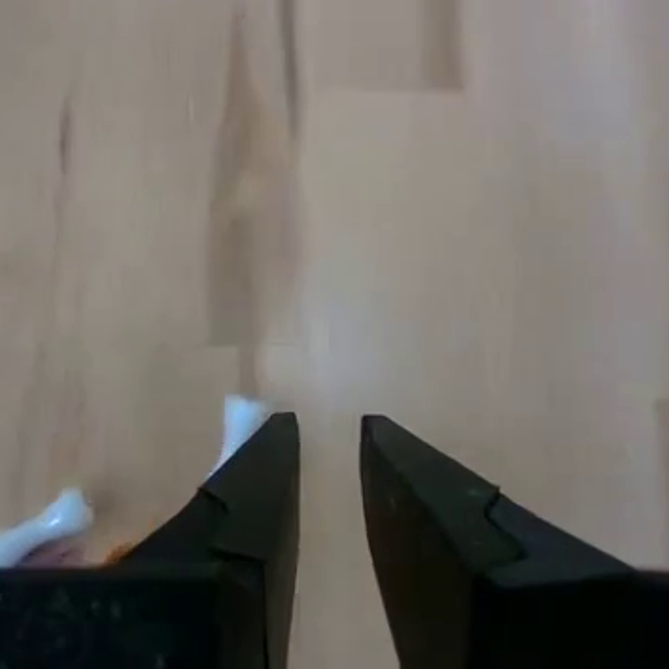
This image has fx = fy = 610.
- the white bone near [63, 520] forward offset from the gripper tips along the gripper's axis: 0.013 m.
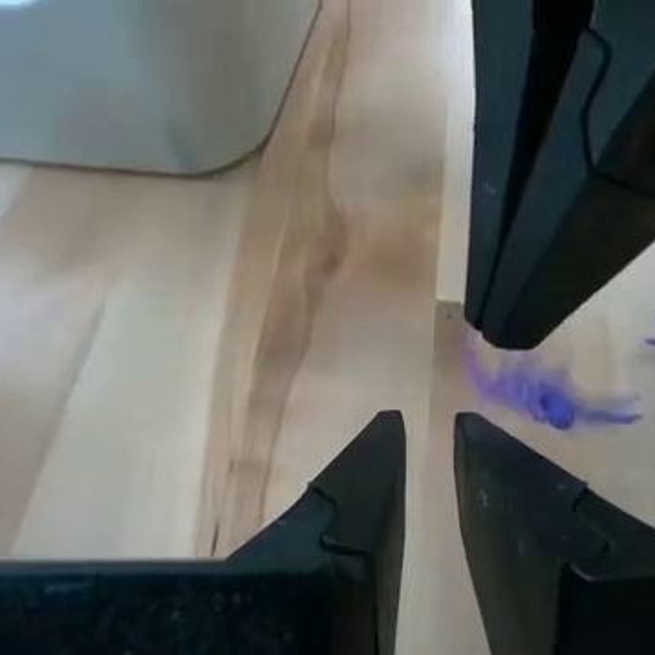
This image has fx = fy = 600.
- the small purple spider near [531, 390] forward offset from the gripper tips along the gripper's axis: 0.031 m.
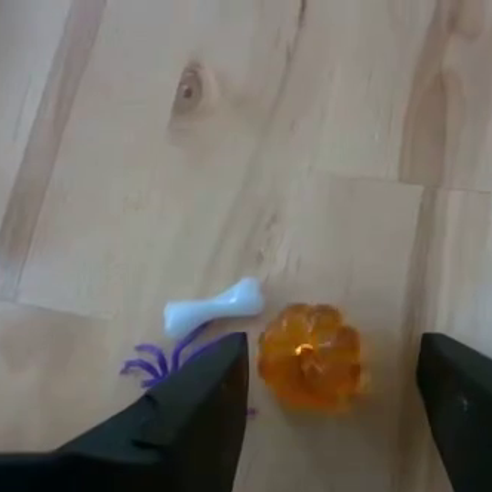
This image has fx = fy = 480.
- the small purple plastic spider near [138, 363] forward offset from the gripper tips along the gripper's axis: 0.006 m.
